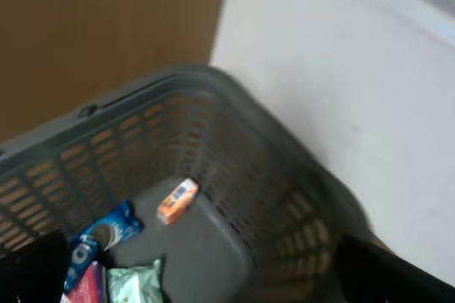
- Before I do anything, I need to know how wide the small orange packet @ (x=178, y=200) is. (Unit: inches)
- 1.7 inches
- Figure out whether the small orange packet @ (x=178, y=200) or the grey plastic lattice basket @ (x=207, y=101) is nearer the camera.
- The grey plastic lattice basket
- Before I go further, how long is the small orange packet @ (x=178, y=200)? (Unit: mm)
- 90 millimetres
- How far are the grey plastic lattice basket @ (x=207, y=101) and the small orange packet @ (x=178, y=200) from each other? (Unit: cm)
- 19.1 centimetres
